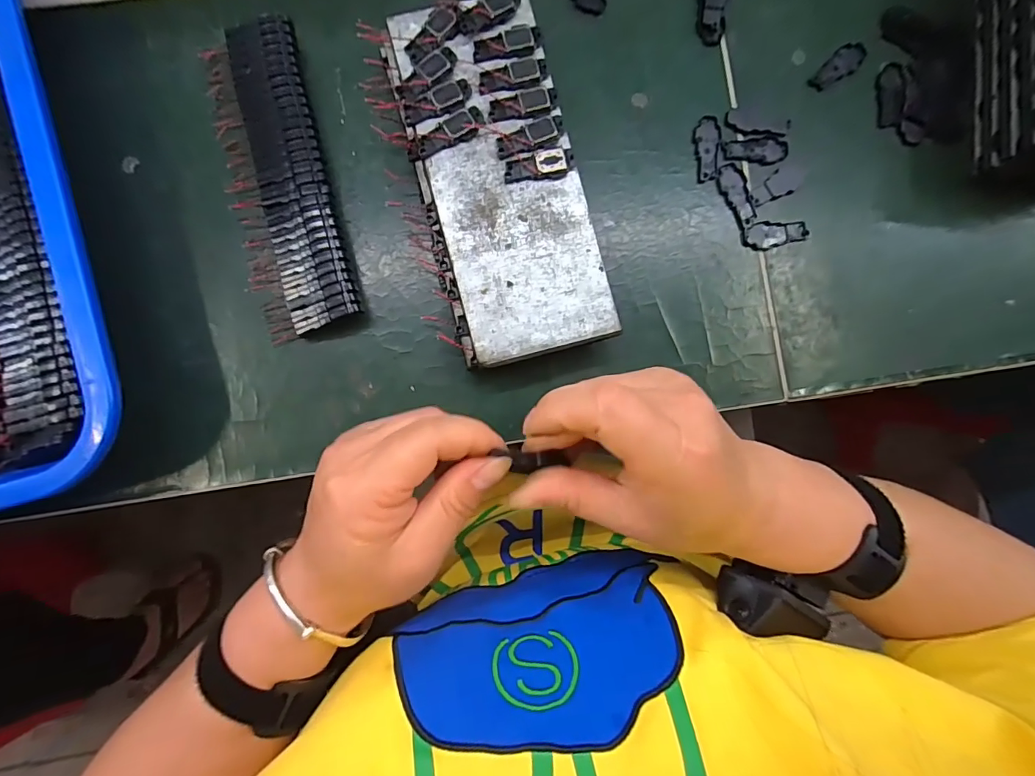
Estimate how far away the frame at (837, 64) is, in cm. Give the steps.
Opposite edges: (861, 43), (817, 91)
Actual size ≈ 4.0 cm
Apparent size = √((861 - 817)² + (91 - 43)²) = 65 px
Focal length ≈ 470 px
Distance = focal length · actual size / apparent size = 470 · 4.0 / 65 = 28.9 cm
